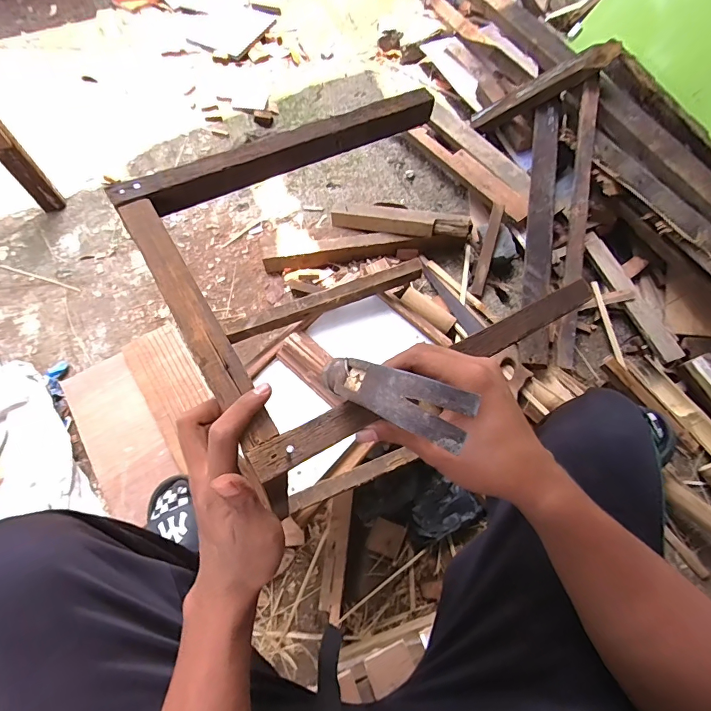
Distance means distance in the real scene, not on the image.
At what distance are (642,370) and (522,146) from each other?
66.2cm

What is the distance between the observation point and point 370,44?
1460 mm

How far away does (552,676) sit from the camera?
0.33m

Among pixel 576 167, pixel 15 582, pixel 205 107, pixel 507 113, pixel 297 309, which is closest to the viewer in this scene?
pixel 15 582

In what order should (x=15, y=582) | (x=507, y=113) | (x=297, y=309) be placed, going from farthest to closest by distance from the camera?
(x=507, y=113)
(x=297, y=309)
(x=15, y=582)

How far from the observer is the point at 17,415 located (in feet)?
2.84

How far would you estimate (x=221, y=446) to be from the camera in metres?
0.27

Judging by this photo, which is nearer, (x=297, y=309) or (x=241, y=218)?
(x=297, y=309)

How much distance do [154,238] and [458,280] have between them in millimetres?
823

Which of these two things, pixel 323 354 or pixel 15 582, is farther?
pixel 323 354

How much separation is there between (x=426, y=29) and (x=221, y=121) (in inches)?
30.11

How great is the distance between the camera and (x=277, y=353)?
634 mm

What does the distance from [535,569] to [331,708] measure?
0.23 meters

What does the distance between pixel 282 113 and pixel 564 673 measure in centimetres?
152.2

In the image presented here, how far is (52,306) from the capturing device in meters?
1.02

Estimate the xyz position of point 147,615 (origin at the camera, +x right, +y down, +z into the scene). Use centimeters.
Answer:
(-17.9, 22.4, 35.5)

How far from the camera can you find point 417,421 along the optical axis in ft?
0.79

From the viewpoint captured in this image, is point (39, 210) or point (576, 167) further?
point (39, 210)

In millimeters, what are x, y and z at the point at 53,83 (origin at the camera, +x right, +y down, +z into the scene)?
(-1020, -920, 1393)

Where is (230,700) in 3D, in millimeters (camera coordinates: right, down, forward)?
(-85, 234, 280)

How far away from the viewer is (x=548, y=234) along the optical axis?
3.115 feet

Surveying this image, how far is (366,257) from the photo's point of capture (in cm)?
105.6

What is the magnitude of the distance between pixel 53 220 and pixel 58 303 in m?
0.28
